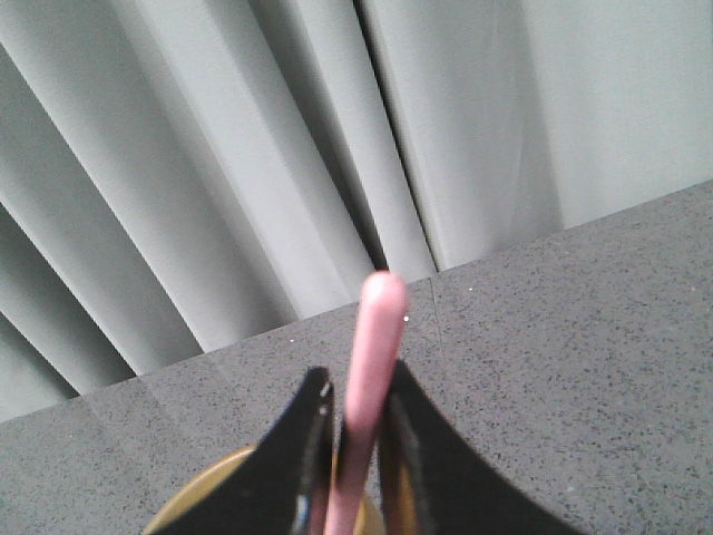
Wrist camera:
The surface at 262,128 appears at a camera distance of 0.42 m.
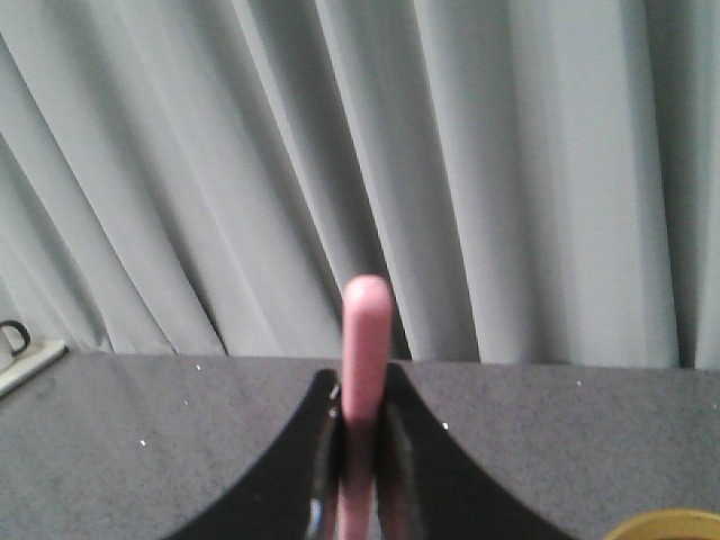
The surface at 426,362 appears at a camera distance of 0.63 m.
